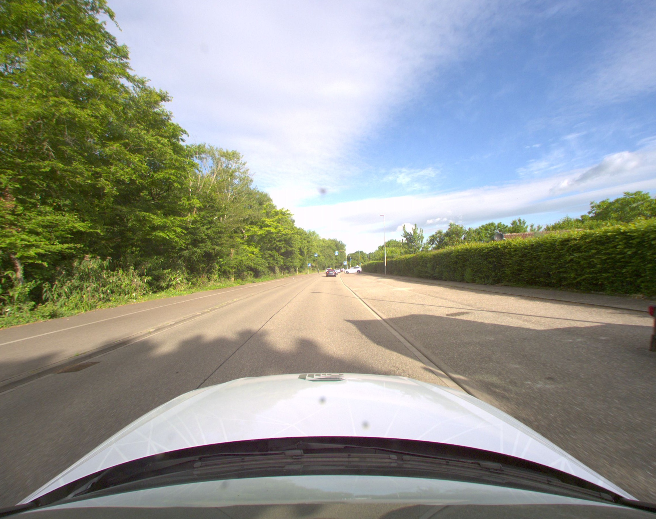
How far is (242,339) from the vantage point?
245 inches

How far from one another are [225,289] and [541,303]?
20.9 metres

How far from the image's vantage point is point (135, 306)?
41.7 ft

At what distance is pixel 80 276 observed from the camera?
1135 centimetres

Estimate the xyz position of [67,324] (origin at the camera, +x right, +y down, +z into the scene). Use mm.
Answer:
(-8428, 2078, 8504)

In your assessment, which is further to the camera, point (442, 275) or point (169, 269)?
point (442, 275)

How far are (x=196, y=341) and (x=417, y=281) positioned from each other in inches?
728

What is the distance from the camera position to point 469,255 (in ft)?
55.5

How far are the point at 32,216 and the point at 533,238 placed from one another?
19.8 m

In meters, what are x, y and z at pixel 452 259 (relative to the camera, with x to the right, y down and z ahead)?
(8.41, -0.01, 19.19)

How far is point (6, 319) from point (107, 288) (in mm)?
4896

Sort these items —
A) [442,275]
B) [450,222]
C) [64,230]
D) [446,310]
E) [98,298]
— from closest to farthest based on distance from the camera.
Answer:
[446,310] → [64,230] → [98,298] → [442,275] → [450,222]

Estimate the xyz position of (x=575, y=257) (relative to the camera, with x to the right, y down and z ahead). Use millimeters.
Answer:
(8523, -48, 9894)

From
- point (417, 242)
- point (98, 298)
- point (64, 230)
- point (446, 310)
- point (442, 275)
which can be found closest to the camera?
point (446, 310)

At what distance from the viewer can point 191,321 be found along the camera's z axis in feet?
31.9

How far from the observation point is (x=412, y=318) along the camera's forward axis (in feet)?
26.0

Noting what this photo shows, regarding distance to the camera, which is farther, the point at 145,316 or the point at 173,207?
the point at 173,207

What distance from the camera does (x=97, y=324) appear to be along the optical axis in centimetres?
869

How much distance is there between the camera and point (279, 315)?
9.45m

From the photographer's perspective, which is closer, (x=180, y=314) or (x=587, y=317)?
(x=587, y=317)

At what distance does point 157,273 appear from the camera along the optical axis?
16.4 meters

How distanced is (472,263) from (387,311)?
32.4ft

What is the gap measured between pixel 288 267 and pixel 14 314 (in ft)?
170
